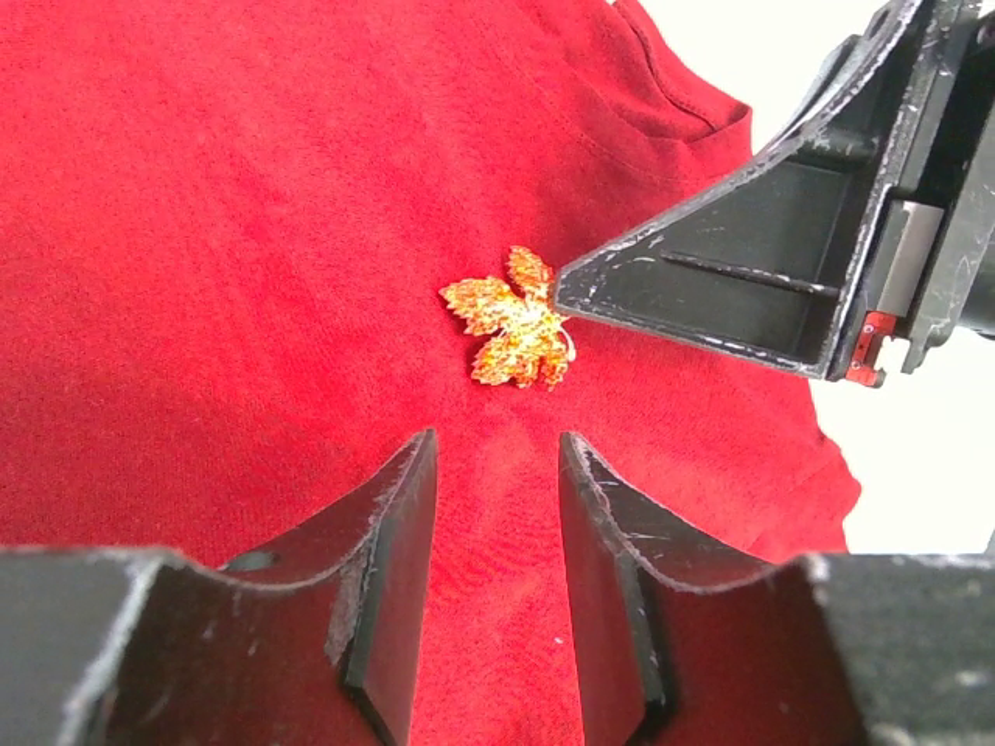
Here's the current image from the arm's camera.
Q1. What's the sideways direction that gets the gripper clear of the small brooch at pixel (530,350)?
A1. left

Q2. Assuming the small brooch at pixel (530,350) stays put, should the garment at pixel (246,187) be carried down or up in the picture to reach it?
A2. down

Q3. Does shifting the gripper rightward move it toward the garment at pixel (246,187)?
A3. No.

Q4. i'm wondering: would 100 millimeters forward leave the fingertips short of the small brooch at pixel (530,350)?
A4. No.

